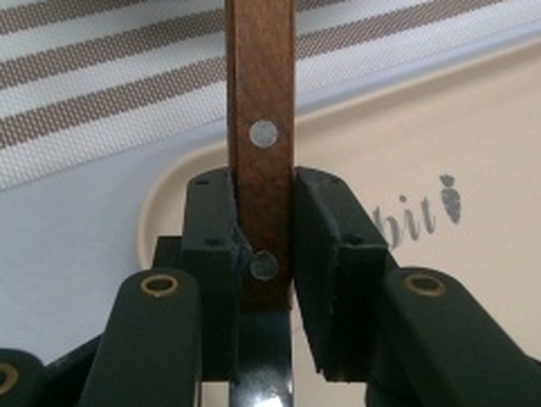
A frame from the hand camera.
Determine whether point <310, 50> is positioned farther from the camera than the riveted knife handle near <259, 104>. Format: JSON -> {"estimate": true}
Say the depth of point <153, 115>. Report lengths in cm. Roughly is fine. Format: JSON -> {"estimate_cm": 18}
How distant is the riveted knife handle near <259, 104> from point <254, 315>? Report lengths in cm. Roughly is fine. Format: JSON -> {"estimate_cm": 4}
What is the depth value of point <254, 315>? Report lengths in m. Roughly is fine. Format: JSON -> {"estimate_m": 0.10}
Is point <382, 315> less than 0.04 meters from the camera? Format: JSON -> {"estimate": false}
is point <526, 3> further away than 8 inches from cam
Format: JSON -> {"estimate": true}
